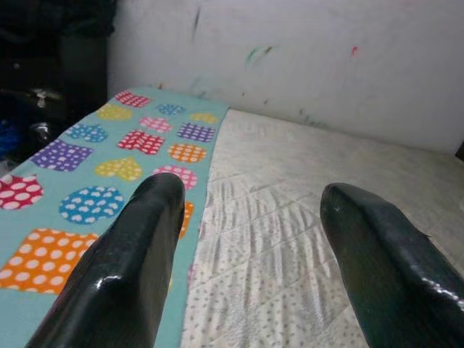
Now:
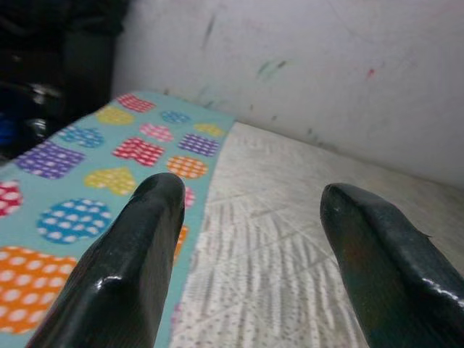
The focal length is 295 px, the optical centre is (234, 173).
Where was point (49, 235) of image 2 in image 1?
[72, 217]
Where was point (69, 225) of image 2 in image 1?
[87, 209]
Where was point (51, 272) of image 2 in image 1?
[78, 247]
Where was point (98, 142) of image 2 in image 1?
[103, 137]
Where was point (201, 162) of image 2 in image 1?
[200, 148]
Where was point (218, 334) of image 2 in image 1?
[228, 287]
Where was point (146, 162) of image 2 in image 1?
[149, 151]
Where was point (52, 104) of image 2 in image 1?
[53, 107]
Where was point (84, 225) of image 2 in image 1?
[101, 208]
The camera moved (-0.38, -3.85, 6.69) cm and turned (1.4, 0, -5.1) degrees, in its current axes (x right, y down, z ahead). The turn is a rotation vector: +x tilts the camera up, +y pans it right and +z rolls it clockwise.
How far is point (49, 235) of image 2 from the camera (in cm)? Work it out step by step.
Match in image 1: (72, 217)
Lens distortion: small
Corrected for the turn = (72, 217) rotated by (-1.4, 0, 5.1) degrees = (68, 210)
Disparity in y = 210 − 235 = -25 px
Pixels from centre = 210 − 173 = 37 px
Depth = (focal length × move down − pixels from centre × move ahead) / disparity = (295 × (-3.85) − 37 × 6.69) / (-25) = (-1135.75 − 247.53) / (-25) = -1383.28 / (-25) = 55.3 cm
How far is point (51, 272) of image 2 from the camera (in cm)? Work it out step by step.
Match in image 1: (78, 247)
Lens distortion: small
Corrected for the turn = (78, 247) rotated by (-1.4, 0, 5.1) degrees = (71, 240)
Disparity in y = 240 − 272 = -32 px
Pixels from centre = 240 − 173 = 67 px
Depth = (focal length × move down − pixels from centre × move ahead) / disparity = (295 × (-3.85) − 67 × 6.69) / (-32) = (-1135.75 − 448.23) / (-32) = -1583.98 / (-32) = 49.5 cm
